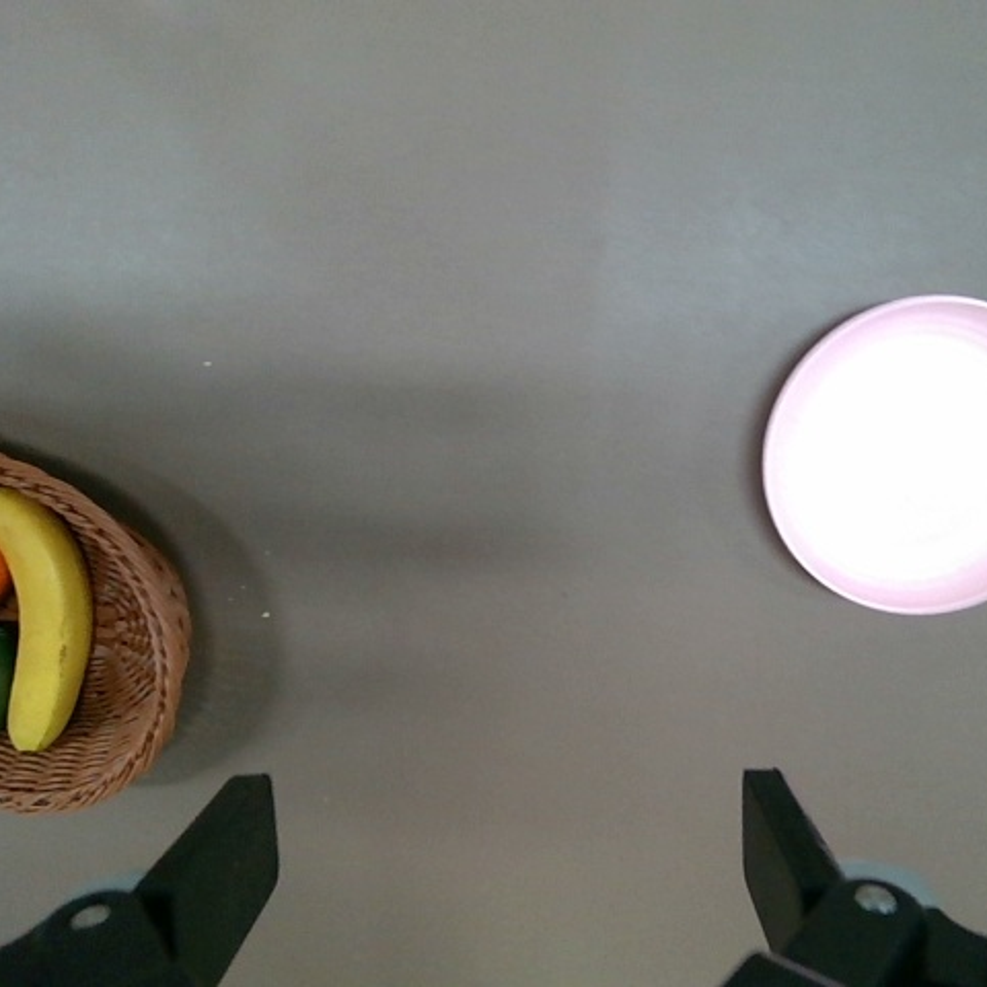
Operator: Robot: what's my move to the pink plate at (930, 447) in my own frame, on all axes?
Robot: 9.7 inches right, 2.0 inches up and 13.5 inches forward
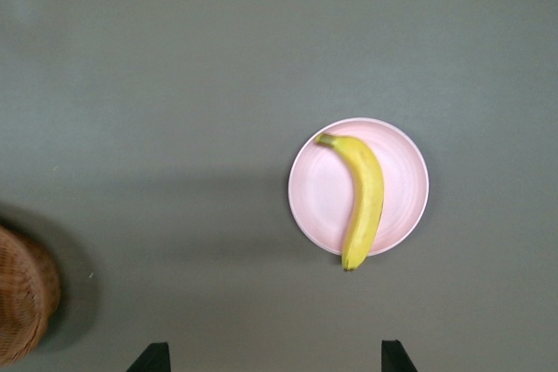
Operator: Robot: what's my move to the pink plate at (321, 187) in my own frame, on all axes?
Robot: 1.8 inches right, 2.3 inches up and 14.8 inches forward
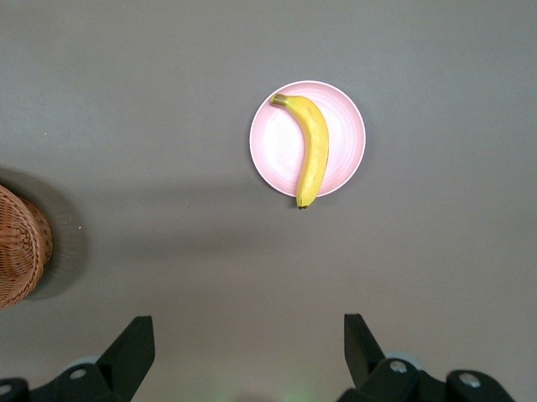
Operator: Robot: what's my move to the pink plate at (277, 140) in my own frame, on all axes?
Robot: 1.1 inches right, 4.7 inches up and 16.6 inches forward
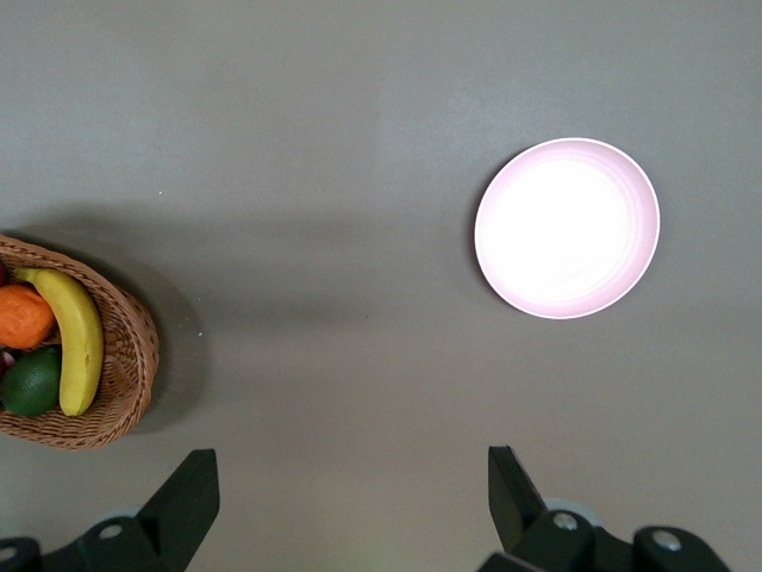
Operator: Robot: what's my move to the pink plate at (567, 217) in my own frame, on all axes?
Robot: 8.6 inches right, 3.8 inches up and 14.2 inches forward
